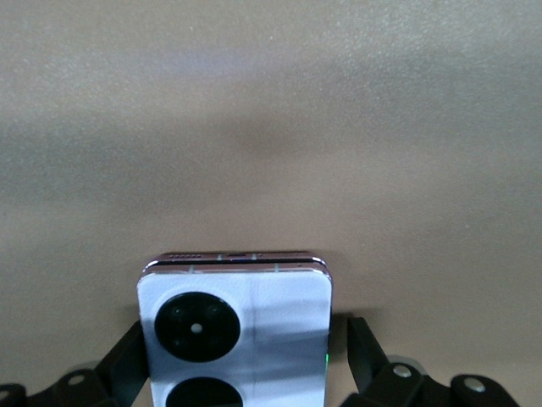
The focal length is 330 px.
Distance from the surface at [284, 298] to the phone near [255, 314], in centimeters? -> They're about 1.3 centimeters apart.
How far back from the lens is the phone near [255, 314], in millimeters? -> Approximately 122 millimeters.
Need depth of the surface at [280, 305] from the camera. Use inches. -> I'd estimate 4.8 inches.
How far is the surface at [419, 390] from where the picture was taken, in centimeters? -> 9.7 centimeters.
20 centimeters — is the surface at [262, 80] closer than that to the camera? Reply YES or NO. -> YES.
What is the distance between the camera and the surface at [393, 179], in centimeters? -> About 12.5 centimeters from the camera.
